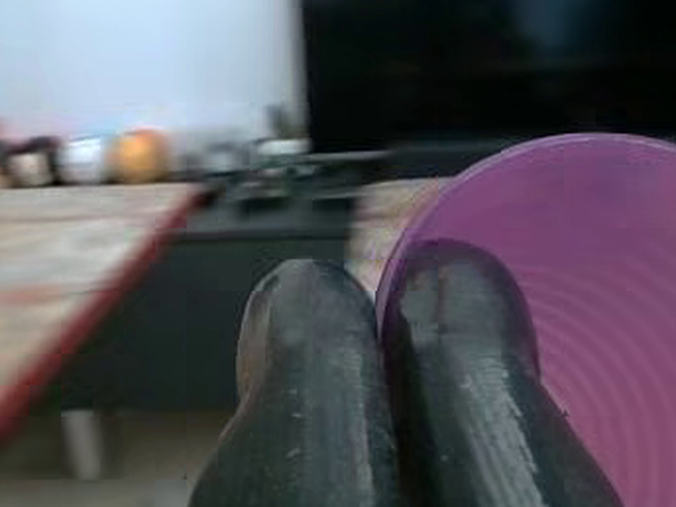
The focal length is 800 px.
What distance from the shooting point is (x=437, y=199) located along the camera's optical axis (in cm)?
10.7

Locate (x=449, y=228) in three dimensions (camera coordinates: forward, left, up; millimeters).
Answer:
(112, -15, 3)

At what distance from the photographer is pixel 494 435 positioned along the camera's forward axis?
65mm

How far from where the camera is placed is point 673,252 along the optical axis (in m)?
0.12

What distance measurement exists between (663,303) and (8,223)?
0.81 m

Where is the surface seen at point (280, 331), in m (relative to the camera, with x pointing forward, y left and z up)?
(0.081, 0.006, -0.008)

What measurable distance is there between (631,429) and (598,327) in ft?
0.06

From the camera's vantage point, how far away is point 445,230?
0.11 m

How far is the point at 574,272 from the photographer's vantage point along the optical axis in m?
0.13

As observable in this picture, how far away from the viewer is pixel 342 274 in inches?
3.71

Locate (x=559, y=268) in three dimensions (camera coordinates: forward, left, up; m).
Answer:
(0.131, -0.036, -0.003)

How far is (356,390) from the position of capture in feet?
0.23

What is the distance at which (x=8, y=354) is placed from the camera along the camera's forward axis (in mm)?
508

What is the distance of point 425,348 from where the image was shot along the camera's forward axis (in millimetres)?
78
